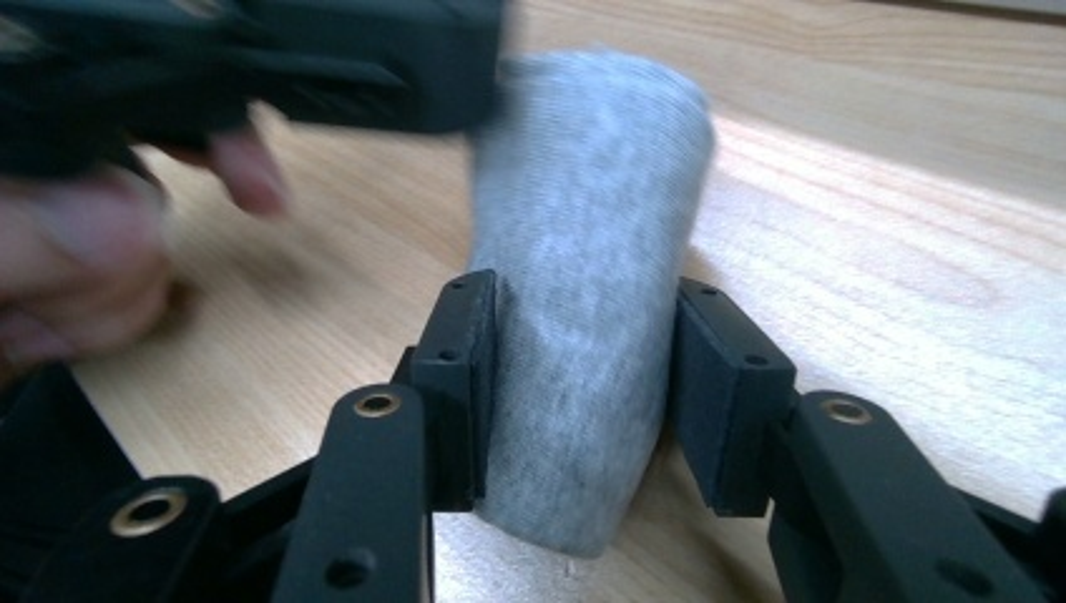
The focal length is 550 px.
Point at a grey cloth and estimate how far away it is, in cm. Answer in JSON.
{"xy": [594, 144], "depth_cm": 8.0}
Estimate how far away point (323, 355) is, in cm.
14.5
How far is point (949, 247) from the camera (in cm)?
10.4
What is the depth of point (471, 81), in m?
0.091
